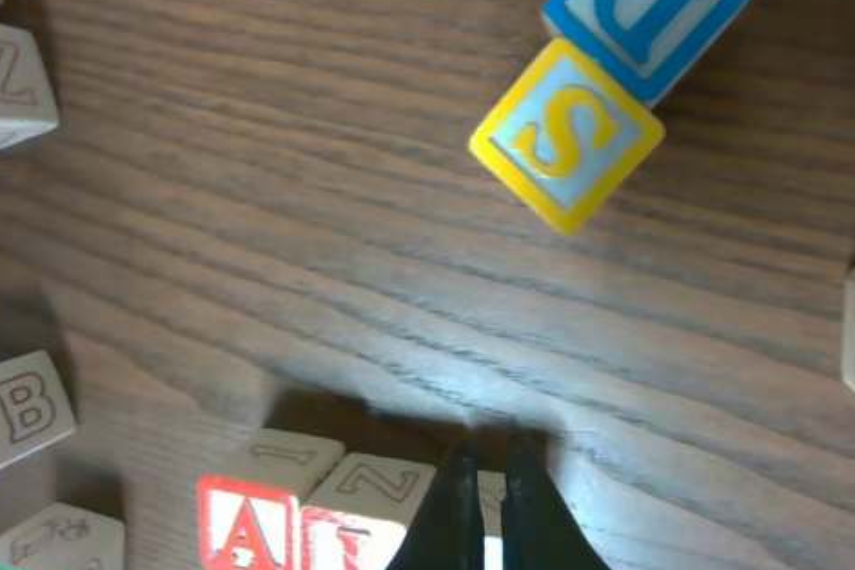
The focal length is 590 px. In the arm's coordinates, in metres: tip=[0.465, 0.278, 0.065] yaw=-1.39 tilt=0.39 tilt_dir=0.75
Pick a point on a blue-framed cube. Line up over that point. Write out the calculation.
Blue-framed cube: pixel (645, 2)
Spot straight below the gripper: (527, 372)
Gap right in the image: about 0.026 m
Gap up in the image: about 0.085 m
Image right, in the arm's axes = (cos(yaw), sin(yaw)) = (cos(-1.39), sin(-1.39)) = (0.180, -0.984)
Image up, in the arm's axes = (-sin(yaw), cos(yaw)) = (0.984, 0.180)
Move = gap right * image right + gap up * image up = 0.026 * (0.180, -0.984) + 0.085 * (0.984, 0.180) = (0.088, -0.010) m
Target = tip + move = (0.465, 0.278) + (0.088, -0.010) = (0.553, 0.268) m
Length of the move = sqrt(0.088^2 + (-0.010)^2) = 0.089 m
Lined up before the move (within 0.02 m)? 0.089 >= 0.02, so no
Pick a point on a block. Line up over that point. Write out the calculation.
Block: pixel (569, 133)
Spot straight below the gripper: (527, 372)
Gap right in the image: about 0.011 m
Gap up in the image: about 0.060 m
Image right, in the arm's axes = (cos(yaw), sin(yaw)) = (cos(-1.39), sin(-1.39)) = (0.180, -0.984)
Image up, in the arm's axes = (-sin(yaw), cos(yaw)) = (0.984, 0.180)
Move = gap right * image right + gap up * image up = 0.011 * (0.180, -0.984) + 0.060 * (0.984, 0.180) = (0.061, 0.000) m
Target = tip + move = (0.465, 0.278) + (0.061, 0.000) = (0.526, 0.278) m
Length of the move = sqrt(0.061^2 + 0.000^2) = 0.061 m
Lined up before the move (within 0.02 m)? 0.061 >= 0.02, so no
